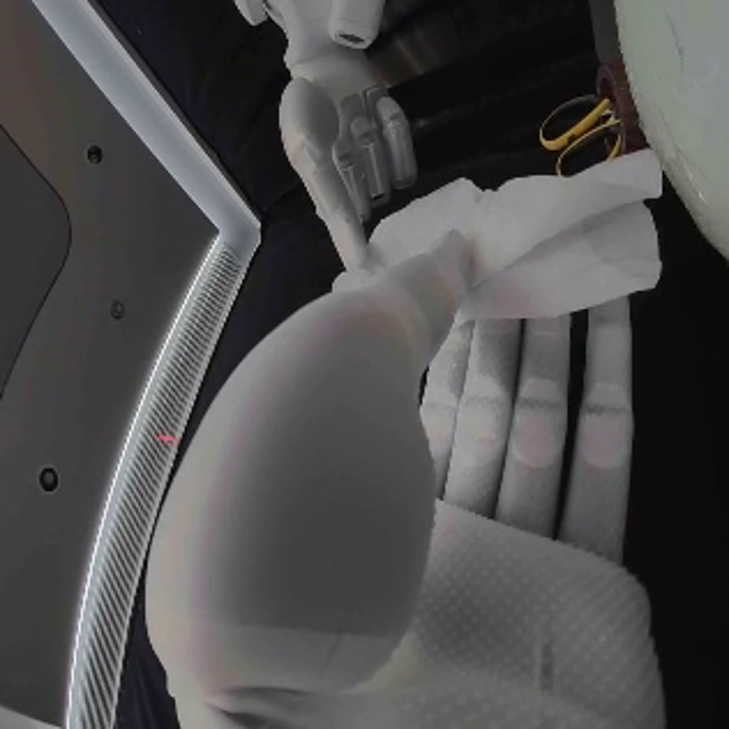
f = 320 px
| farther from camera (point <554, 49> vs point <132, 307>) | point <132, 307> |
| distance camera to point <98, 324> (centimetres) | 97 |
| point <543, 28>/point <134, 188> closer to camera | point <543, 28> |
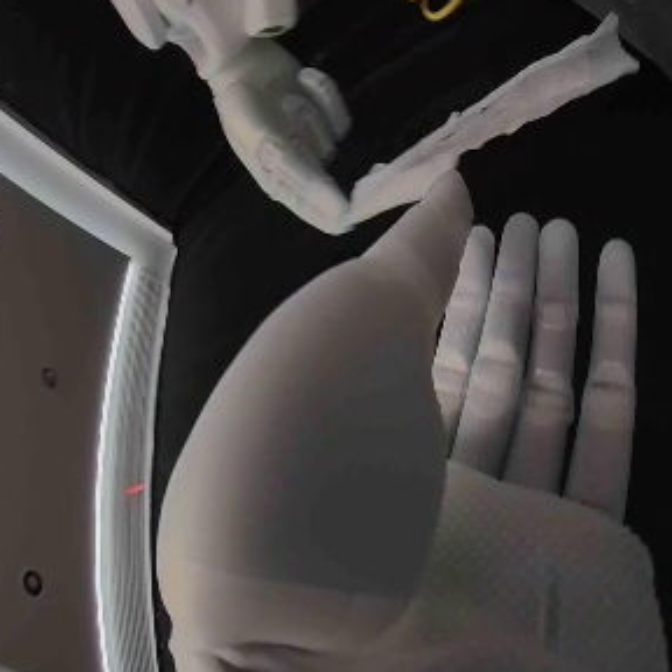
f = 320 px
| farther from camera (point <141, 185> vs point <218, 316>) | point <141, 185> |
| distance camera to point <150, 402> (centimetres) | 121 |
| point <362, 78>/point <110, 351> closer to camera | point <362, 78> |
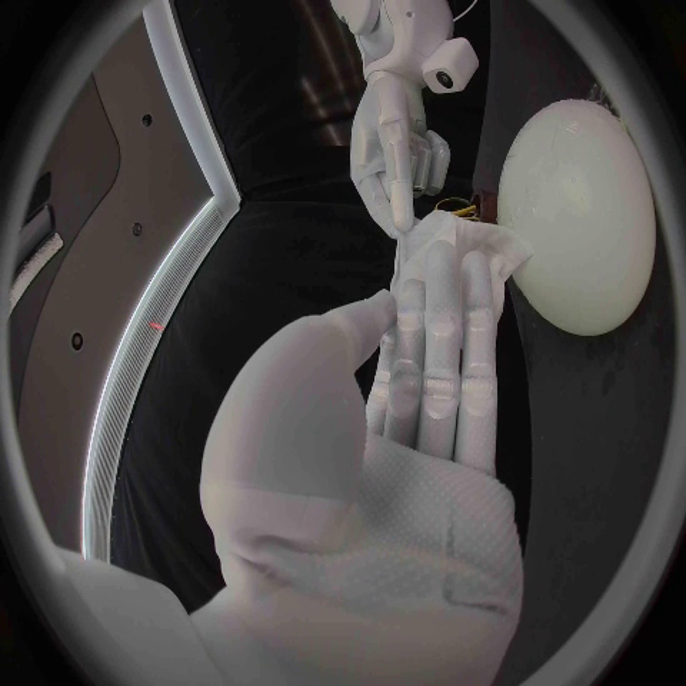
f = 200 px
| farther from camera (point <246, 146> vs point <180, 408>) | point <246, 146> |
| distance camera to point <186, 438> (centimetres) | 63 |
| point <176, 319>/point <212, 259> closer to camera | point <176, 319> |
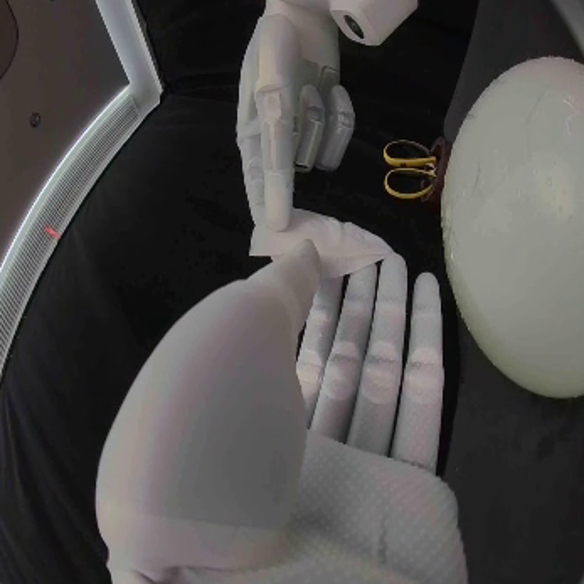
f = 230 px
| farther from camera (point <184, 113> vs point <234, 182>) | point <184, 113> |
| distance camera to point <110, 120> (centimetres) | 89 |
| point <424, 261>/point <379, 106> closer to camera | point <424, 261> |
